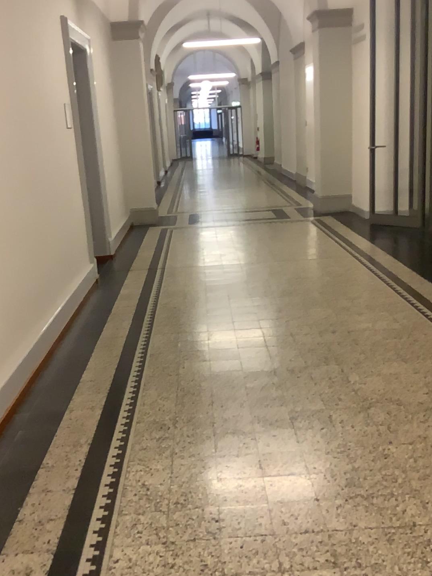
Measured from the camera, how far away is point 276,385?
146 inches

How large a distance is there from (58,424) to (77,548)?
1.06 meters

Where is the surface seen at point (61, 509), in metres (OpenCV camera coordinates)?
(-0.62, 0.89, 2.63)

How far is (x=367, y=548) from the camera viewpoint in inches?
90.4

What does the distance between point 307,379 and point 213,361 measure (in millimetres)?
657

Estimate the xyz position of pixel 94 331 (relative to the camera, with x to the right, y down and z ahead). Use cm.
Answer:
(-91, 32, 486)

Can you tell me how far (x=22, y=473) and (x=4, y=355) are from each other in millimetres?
864

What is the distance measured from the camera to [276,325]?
474 cm

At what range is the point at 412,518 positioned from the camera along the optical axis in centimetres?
244

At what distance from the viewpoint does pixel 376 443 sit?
9.86ft

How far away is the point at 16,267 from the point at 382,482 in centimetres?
243

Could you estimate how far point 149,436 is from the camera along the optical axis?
10.5ft

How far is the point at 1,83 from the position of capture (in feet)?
12.4

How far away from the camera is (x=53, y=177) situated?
16.2 ft

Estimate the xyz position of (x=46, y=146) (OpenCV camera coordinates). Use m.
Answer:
(-1.29, -1.07, 4.82)

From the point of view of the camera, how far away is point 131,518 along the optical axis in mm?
2550
